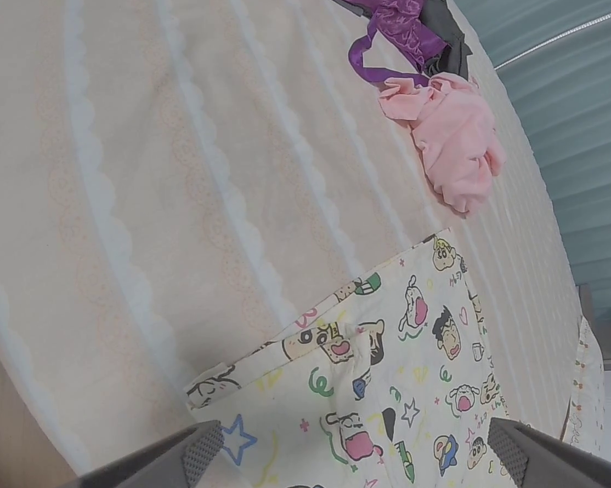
Estimate the distance that separates point (295, 328) and point (232, 271). Use centimeters. A rough figure will do.
=> Roughly 6 centimeters in a straight line.
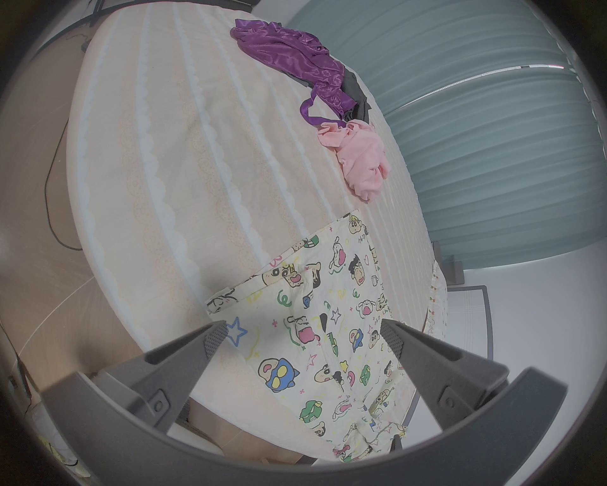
Estimate the distance that separates point (250, 247) and point (166, 259). Use centimeters. A rough figure will do.
=> Roughly 9 centimeters in a straight line.
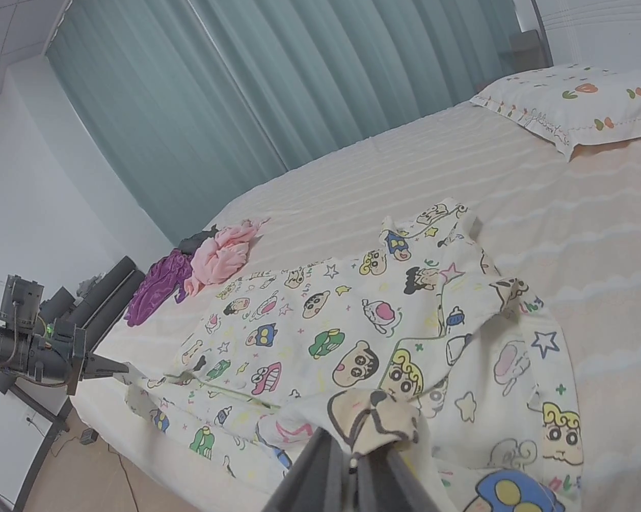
Estimate the distance that separates point (477, 232) and point (575, 250). Use centimeters. A rough figure will do.
=> Roughly 13 centimeters in a straight line.
